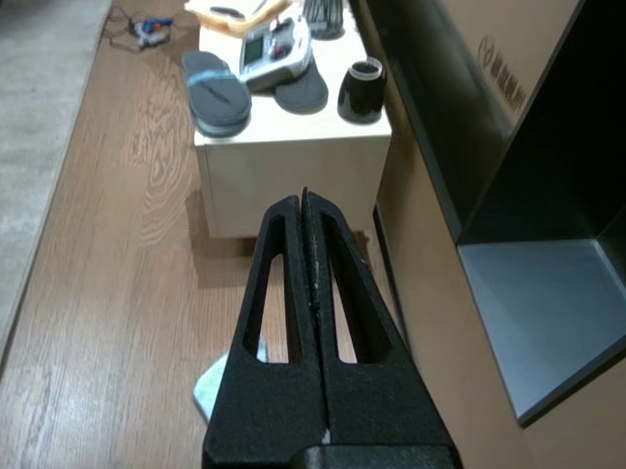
Range to the spot at pixel (405, 288)? Round it.
1.06 meters.
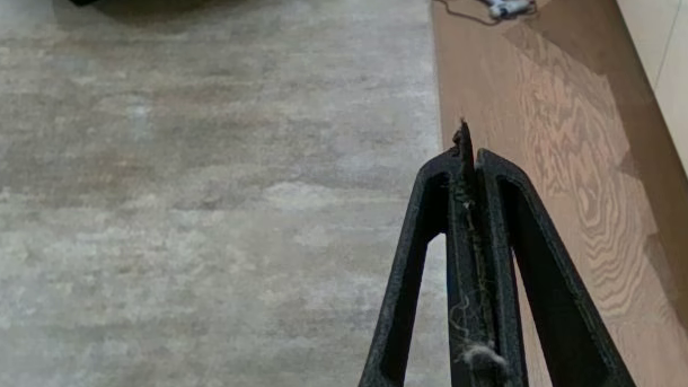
Range to the spot at pixel (35, 1)? Round it.
2.07 meters.
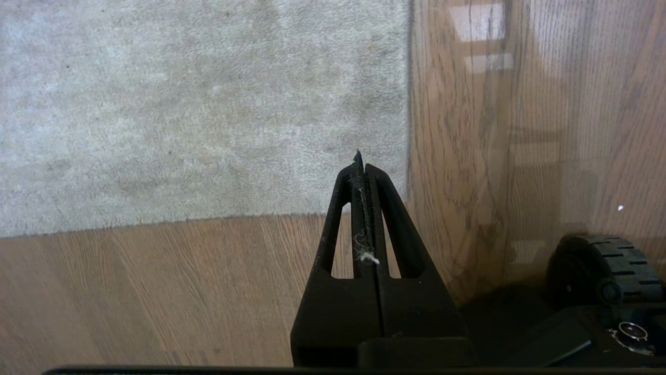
Range to the spot at pixel (614, 107)? Round it.
0.43 meters.
